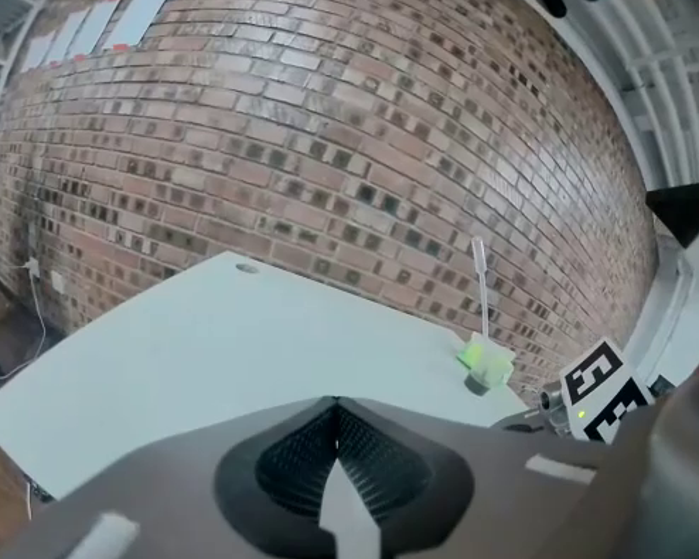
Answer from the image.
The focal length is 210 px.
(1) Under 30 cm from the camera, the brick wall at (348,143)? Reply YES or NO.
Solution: NO.
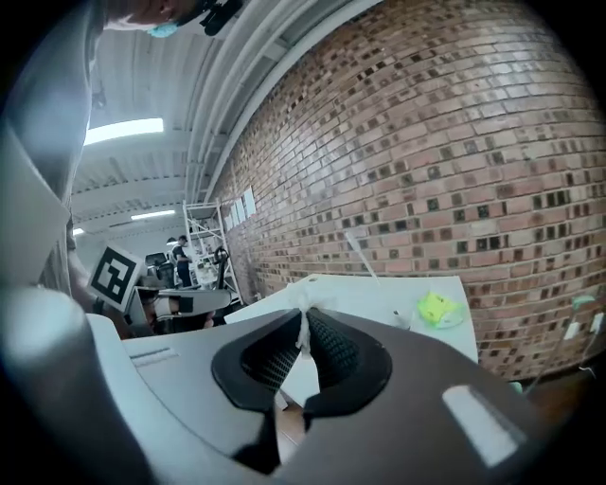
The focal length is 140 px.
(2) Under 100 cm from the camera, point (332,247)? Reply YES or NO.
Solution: YES.
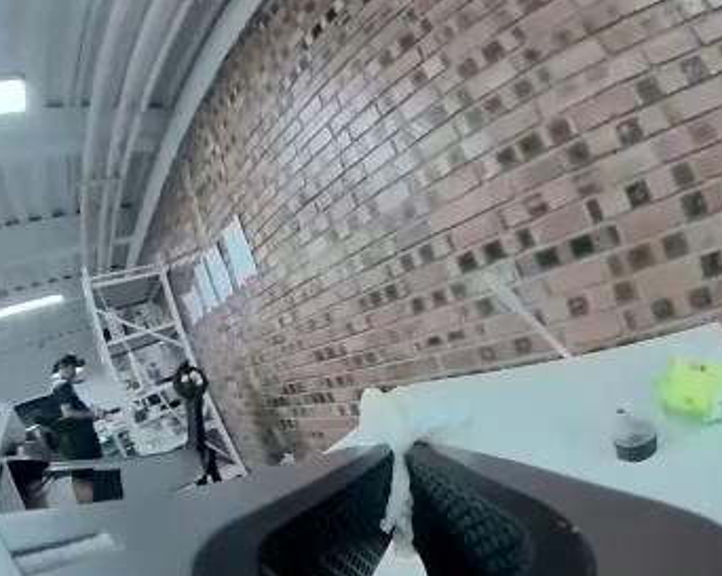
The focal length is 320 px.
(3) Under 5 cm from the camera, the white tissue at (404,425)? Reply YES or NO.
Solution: NO.
